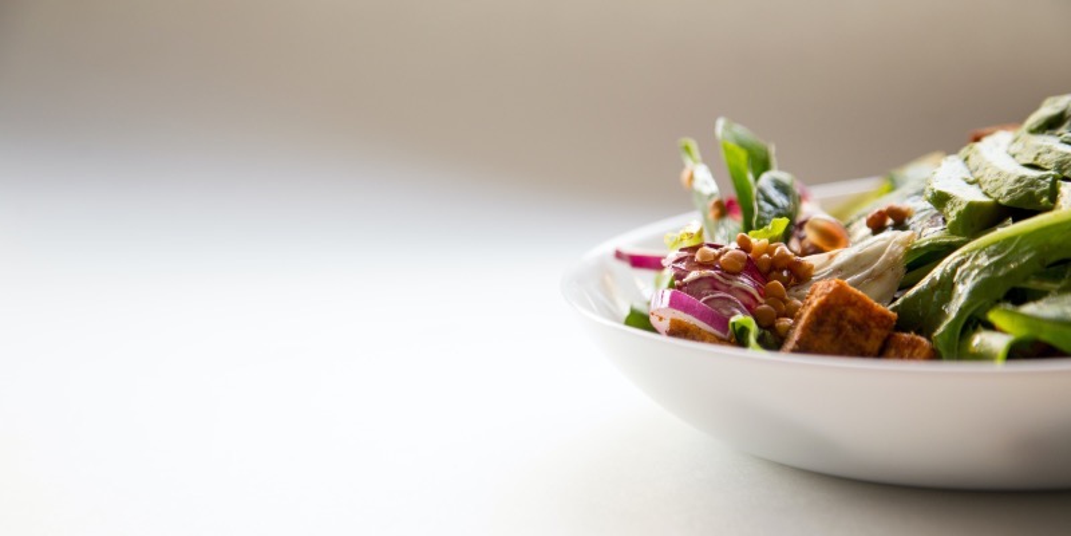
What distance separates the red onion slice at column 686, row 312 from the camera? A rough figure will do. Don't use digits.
Forty-five centimetres.
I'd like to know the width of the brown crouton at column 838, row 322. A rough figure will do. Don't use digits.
Two centimetres.
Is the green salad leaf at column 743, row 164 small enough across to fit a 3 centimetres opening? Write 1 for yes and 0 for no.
1
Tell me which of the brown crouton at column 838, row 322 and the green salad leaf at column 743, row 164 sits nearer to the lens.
The brown crouton.
